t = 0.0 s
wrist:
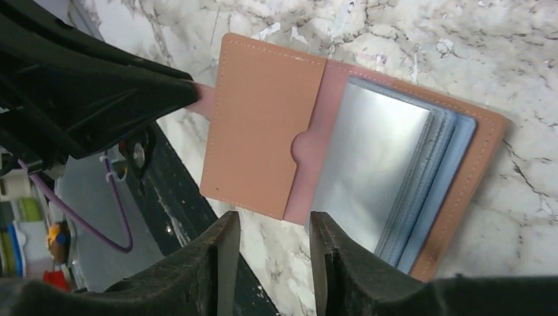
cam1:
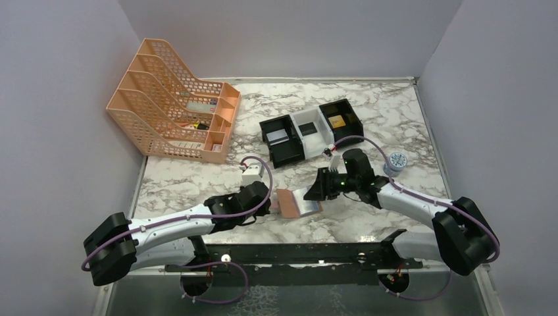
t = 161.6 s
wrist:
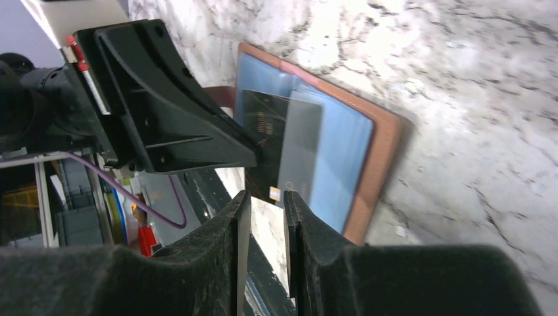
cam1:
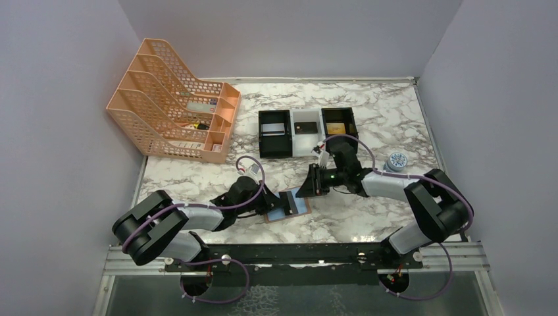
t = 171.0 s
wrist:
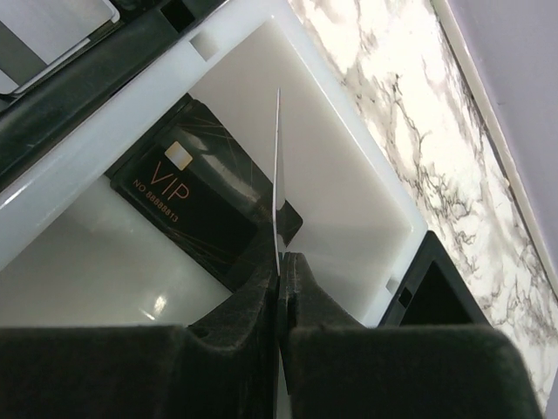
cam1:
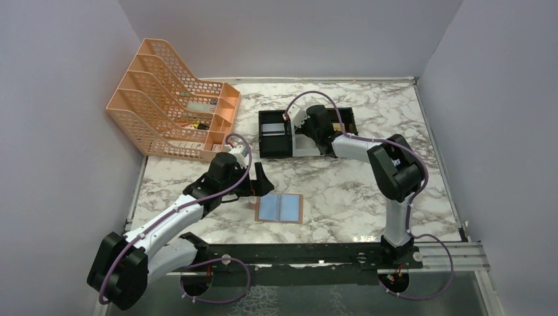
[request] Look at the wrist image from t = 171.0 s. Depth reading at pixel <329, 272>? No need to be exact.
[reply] 17cm
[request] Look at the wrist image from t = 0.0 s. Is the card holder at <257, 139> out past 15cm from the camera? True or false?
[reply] true
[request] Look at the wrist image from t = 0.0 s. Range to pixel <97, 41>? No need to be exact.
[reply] 21cm
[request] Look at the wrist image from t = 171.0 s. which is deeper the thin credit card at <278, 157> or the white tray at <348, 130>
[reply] the thin credit card
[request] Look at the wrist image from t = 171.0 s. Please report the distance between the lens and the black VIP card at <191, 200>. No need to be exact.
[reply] 18cm
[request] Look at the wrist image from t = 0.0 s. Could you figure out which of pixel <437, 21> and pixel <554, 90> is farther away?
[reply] pixel <437, 21>
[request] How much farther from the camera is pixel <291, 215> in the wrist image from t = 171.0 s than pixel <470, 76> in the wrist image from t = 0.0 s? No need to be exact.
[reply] 6cm
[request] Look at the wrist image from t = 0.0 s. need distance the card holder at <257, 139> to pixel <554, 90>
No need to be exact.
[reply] 14cm
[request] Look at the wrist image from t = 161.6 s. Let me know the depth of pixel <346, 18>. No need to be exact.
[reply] 15cm
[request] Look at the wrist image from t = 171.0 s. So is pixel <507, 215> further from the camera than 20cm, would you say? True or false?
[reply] true
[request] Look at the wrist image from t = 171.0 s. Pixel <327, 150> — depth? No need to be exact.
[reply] 15cm
